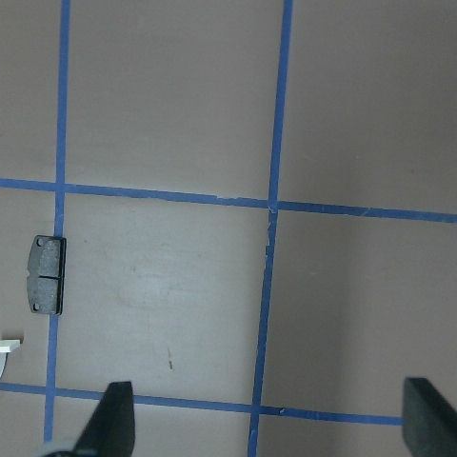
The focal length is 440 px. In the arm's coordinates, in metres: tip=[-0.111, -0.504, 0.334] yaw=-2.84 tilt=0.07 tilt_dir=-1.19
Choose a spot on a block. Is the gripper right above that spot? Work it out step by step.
Block: pixel (48, 275)
Going straight down, the gripper lands at: (246, 268)
Offset right in the image ≈ -0.223 m
Offset up in the image ≈ -0.004 m
Image right, in the arm's axes = (cos(yaw), sin(yaw)) = (cos(-2.84), sin(-2.84)) = (-0.955, -0.297)
Image up, in the arm's axes = (-sin(yaw), cos(yaw)) = (0.297, -0.955)
Move = offset right · image right + offset up · image up = -0.223 · (-0.955, -0.297) + (-0.004) · (0.297, -0.955) = (0.212, 0.070) m
New position = tip + move = (-0.111, -0.504) + (0.212, 0.070) = (0.101, -0.434) m
Distance to move = √(0.212² + 0.070²) = 0.223 m
Lined up (within 0.02 m)? 0.223 ≥ 0.02, so no
